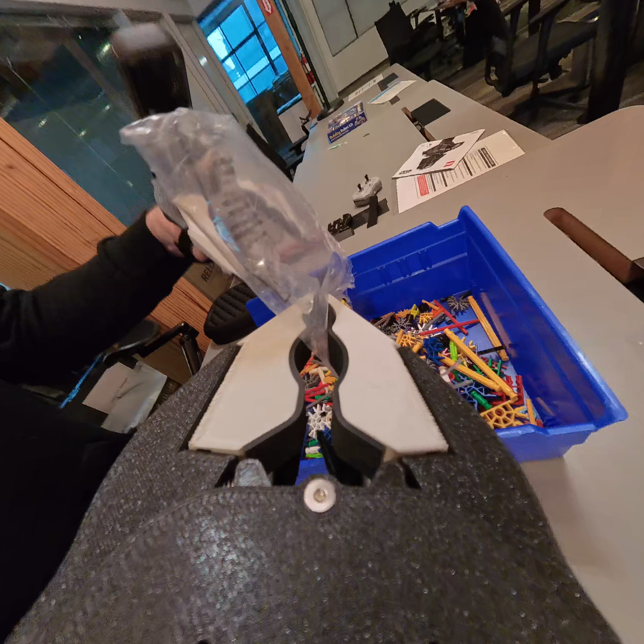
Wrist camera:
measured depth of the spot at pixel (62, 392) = 100.6 inches
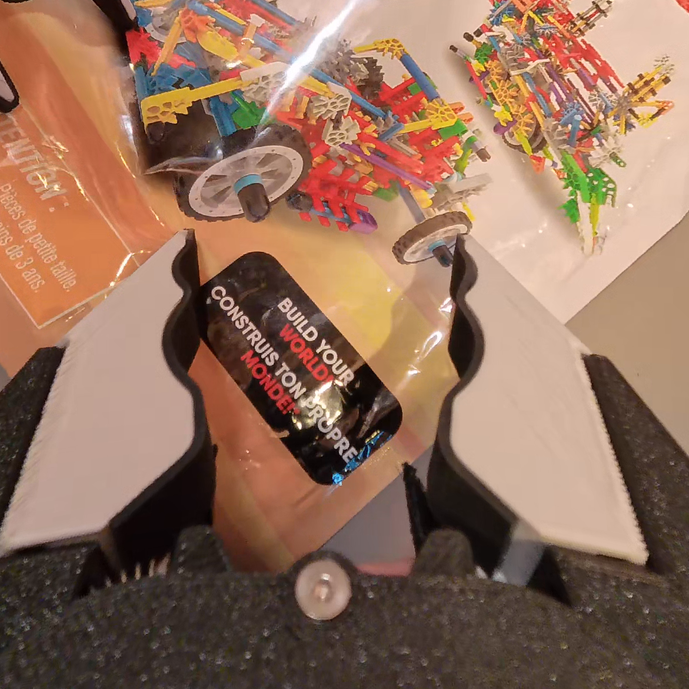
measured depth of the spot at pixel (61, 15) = 5.9 inches
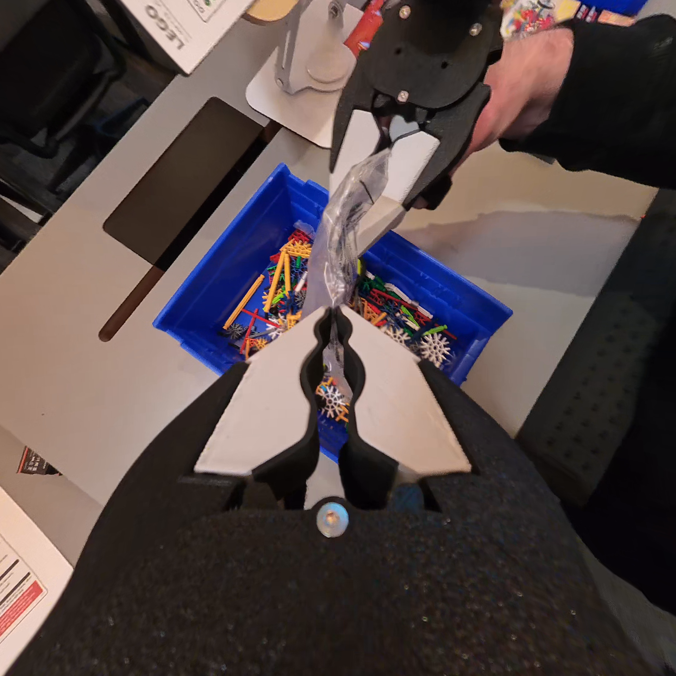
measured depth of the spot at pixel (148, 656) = 1.5 inches
